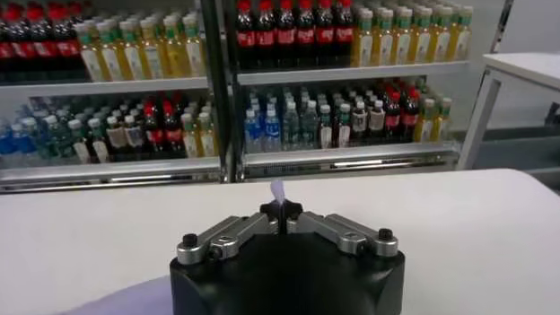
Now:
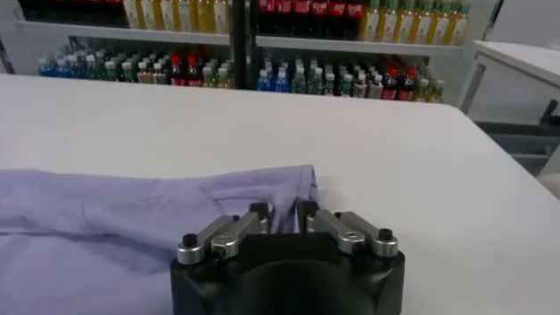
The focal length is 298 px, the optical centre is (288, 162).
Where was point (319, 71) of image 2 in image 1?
[313, 104]
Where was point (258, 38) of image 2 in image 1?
[239, 76]
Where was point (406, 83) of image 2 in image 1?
[410, 106]
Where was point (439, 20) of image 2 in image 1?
[439, 35]
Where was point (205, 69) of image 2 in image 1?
[184, 116]
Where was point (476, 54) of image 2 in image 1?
[487, 68]
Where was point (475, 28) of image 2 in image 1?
[478, 39]
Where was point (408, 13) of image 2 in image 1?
[405, 31]
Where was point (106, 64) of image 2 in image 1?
[70, 123]
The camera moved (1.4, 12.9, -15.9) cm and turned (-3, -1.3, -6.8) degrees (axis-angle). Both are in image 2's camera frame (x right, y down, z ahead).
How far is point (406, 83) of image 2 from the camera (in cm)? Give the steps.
In image 1: (410, 106)
Lens distortion: small
Without the rotation = (410, 106) rotated by (3, 1.3, 6.8) degrees = (426, 105)
Parallax in y = 105 − 83 = 22 px
Pixels from centre = 105 − 162 = -57 px
Depth = (focal length × move down − pixels from centre × move ahead) ÷ parallax = (298 × 12.9 − (-57) × (-15.9)) ÷ 22 = (3844.2 − 906.3) ÷ 22 = 2937.9 ÷ 22 = 133.5 cm
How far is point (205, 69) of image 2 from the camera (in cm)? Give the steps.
In image 1: (184, 116)
Lens distortion: small
Without the rotation = (184, 116) rotated by (3, 1.3, 6.8) degrees = (198, 89)
Parallax in y = 89 − 69 = 20 px
Pixels from centre = 89 − 162 = -73 px
Depth = (focal length × move down − pixels from centre × move ahead) ÷ parallax = (298 × 12.9 − (-73) × (-15.9)) ÷ 20 = (3844.2 − 1160.7) ÷ 20 = 2683.5 ÷ 20 = 134.2 cm
